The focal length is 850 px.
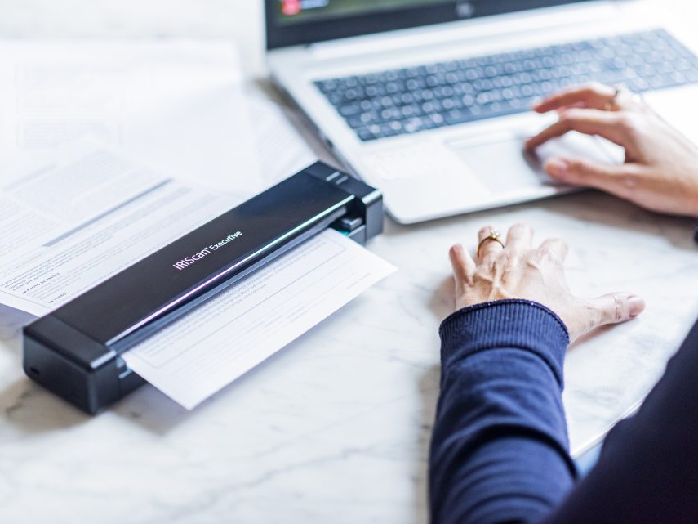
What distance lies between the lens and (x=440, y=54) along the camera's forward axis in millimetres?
1103

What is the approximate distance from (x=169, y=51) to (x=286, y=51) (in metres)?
0.17

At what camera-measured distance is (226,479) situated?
0.61 metres

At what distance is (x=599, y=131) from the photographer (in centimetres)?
95

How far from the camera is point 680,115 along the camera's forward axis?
1.03m

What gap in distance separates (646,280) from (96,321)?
1.68 ft

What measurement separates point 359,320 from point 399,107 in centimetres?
35

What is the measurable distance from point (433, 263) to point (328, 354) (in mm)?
170

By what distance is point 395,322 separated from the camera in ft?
2.51

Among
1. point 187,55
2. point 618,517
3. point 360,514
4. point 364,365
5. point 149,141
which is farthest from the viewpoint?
point 187,55

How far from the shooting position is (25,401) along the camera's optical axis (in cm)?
66

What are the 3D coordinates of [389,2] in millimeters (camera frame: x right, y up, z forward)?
(52, 330, 1089)

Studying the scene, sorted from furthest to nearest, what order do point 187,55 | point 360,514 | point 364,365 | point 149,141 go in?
point 187,55 > point 149,141 > point 364,365 > point 360,514

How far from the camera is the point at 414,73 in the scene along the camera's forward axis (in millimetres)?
1062

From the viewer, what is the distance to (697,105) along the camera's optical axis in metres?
1.06

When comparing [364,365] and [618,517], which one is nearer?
[618,517]

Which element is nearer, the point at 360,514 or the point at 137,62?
the point at 360,514

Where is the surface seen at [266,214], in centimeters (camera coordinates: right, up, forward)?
(-8, 4, 79)

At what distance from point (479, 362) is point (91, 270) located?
35 centimetres

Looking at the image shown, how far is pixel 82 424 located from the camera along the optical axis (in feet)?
2.11

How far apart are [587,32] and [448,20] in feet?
0.65

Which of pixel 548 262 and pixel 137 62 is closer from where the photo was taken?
pixel 548 262

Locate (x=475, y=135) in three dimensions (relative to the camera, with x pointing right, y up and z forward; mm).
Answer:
(146, 146, 986)
